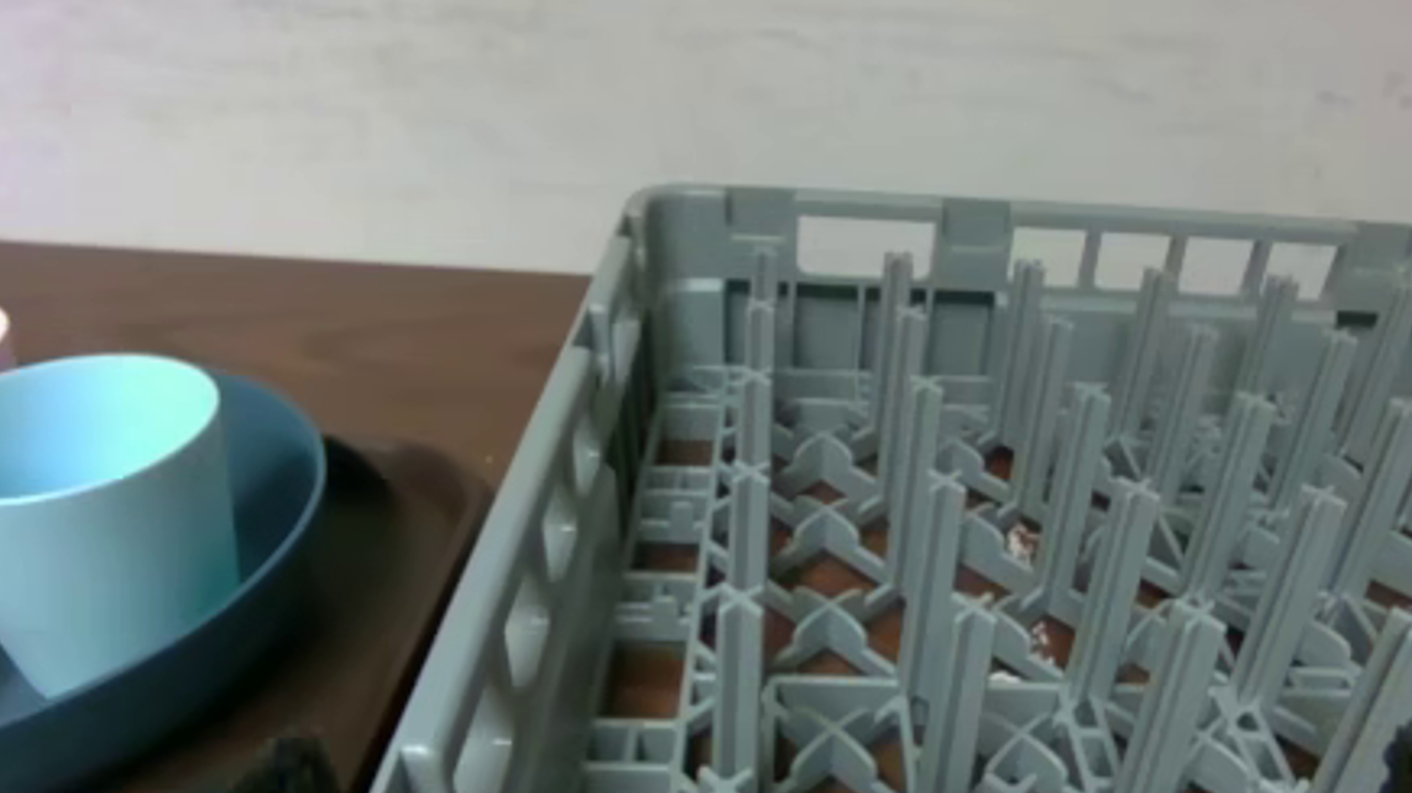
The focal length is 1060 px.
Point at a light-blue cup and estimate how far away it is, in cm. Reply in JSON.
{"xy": [124, 535], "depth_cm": 27.1}
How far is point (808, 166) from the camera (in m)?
0.580
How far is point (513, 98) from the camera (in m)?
0.562
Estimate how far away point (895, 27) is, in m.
0.543
